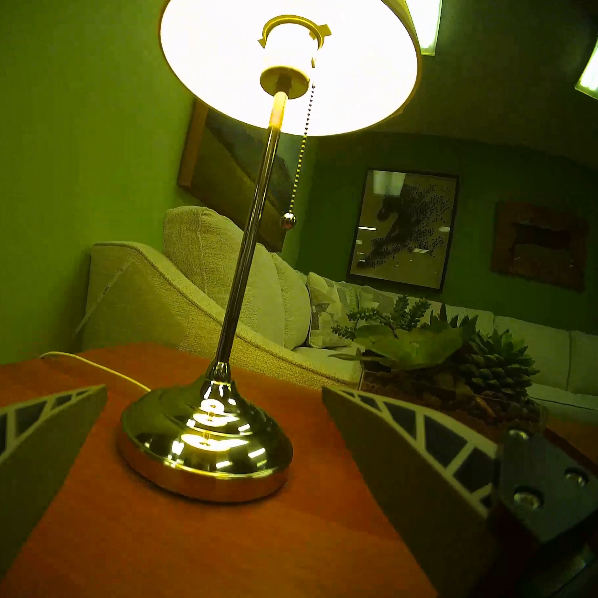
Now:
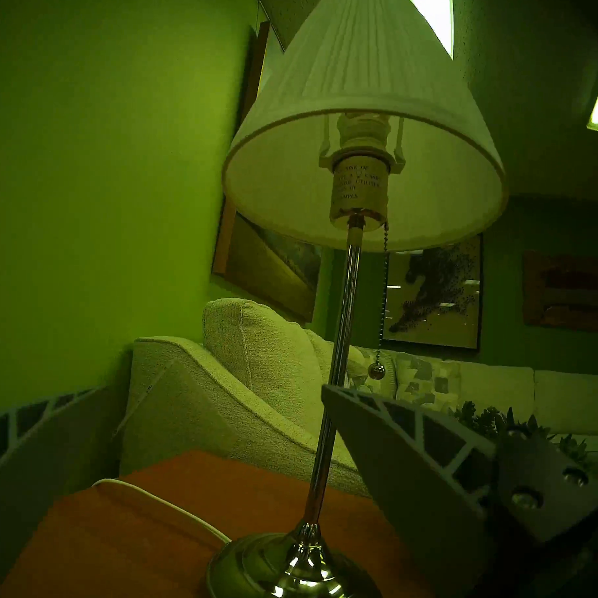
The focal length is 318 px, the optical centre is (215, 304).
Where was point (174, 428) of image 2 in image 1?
[129, 326]
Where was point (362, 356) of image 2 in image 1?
[326, 284]
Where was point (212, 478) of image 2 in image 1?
[158, 360]
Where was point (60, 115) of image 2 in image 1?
[21, 13]
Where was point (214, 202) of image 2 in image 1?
[181, 111]
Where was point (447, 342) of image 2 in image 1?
[411, 281]
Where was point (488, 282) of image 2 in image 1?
[459, 226]
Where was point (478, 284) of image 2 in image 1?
[450, 229]
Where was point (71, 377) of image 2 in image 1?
[27, 275]
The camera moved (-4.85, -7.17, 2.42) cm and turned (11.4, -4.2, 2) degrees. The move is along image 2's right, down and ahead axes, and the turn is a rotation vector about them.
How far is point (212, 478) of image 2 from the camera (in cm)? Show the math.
In image 1: (158, 360)
Lens distortion: too large to triangulate
Depth ≈ 47.5 cm
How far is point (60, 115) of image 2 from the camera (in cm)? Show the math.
In image 1: (21, 13)
Lens distortion: too large to triangulate
Depth ≈ 60.4 cm
